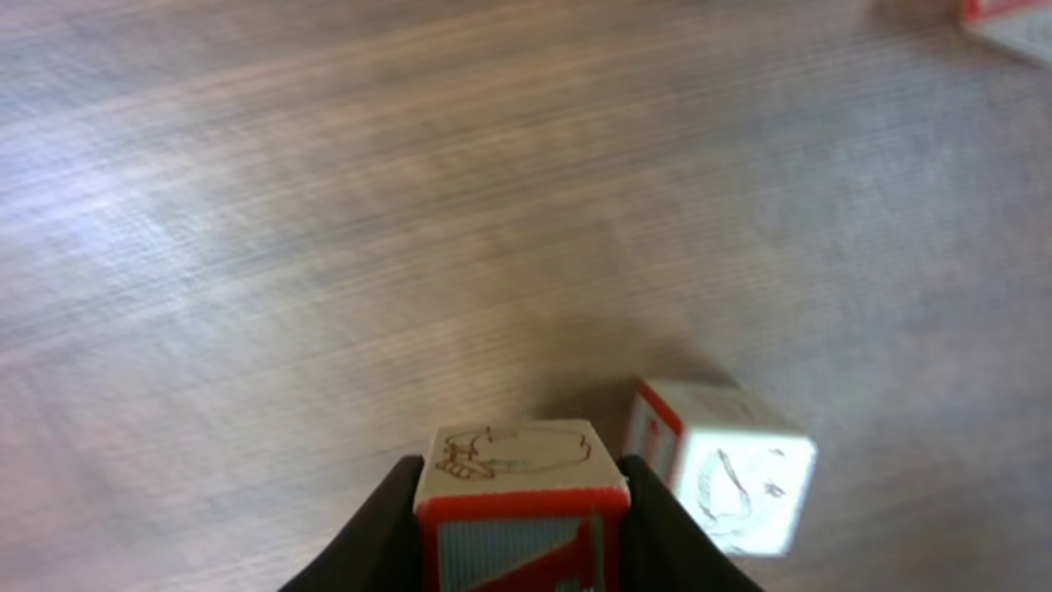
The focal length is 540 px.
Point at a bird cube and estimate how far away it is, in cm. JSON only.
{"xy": [520, 507], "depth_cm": 7.4}
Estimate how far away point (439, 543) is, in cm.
7.3
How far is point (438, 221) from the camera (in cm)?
12.3
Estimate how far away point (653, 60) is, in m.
0.121
